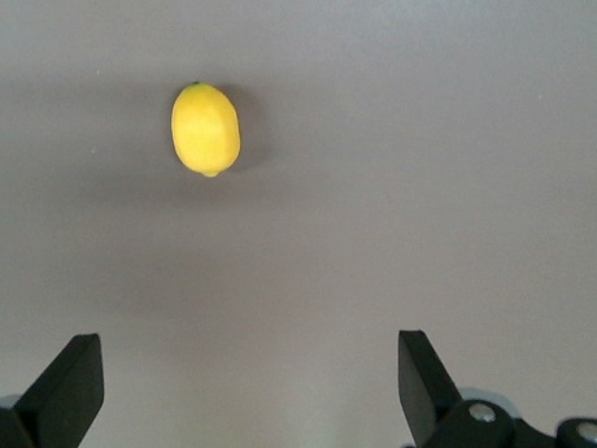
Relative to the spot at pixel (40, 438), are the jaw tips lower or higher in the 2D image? The jaw tips are higher in the 2D image.
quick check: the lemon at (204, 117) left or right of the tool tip Easy: left.
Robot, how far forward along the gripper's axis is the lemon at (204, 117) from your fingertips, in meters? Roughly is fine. Approximately 0.30 m.
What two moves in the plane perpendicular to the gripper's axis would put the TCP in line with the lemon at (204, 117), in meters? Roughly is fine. It's 0.06 m to the left and 0.06 m up in the gripper's frame.
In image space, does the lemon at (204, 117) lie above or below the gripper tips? In the image, the lemon at (204, 117) is above the gripper tips.
